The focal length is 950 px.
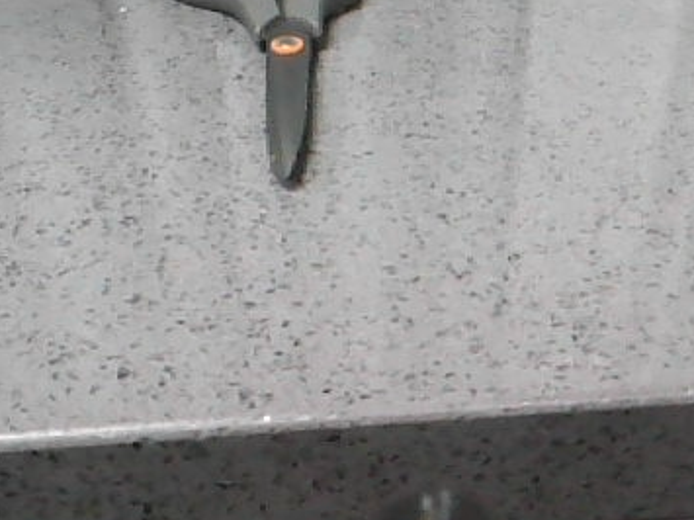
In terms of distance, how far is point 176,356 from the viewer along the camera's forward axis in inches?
8.35

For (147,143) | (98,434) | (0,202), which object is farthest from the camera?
(147,143)

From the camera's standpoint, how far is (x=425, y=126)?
299mm

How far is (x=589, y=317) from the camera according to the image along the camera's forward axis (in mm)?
219

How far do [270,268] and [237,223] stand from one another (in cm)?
2.4

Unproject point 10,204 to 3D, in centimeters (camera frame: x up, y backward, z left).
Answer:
(1.4, -26.6, 8.8)

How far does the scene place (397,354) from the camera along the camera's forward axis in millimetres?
210

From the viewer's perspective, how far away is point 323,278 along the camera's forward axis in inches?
9.22

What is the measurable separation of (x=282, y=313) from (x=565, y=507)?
0.256ft

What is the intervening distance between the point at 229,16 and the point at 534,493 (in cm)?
23.8

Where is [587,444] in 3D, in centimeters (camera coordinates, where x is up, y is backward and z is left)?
(-4.0, -20.0, -5.2)

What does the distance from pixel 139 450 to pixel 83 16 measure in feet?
0.752

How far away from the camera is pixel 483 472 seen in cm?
20.2

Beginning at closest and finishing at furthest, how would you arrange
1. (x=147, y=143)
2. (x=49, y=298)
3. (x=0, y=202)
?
1. (x=49, y=298)
2. (x=0, y=202)
3. (x=147, y=143)

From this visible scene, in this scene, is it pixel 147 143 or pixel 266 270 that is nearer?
pixel 266 270

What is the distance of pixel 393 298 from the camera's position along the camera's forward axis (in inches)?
8.93

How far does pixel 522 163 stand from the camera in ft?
0.916

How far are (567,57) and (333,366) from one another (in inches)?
7.25

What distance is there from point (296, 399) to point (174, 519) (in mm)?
36

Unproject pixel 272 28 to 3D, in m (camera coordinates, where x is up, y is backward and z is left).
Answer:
(0.081, -0.345, 0.026)

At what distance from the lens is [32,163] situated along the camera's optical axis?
284 mm

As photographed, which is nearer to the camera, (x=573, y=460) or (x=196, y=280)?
(x=573, y=460)

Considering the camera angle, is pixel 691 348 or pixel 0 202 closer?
pixel 691 348
